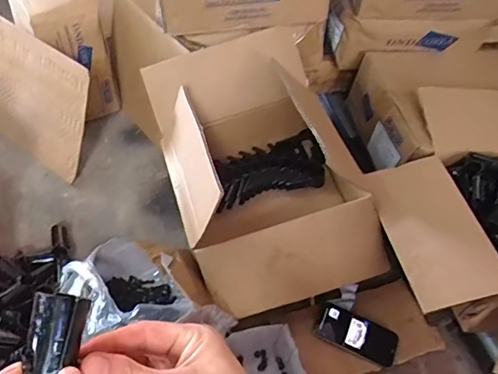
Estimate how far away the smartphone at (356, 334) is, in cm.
82.0
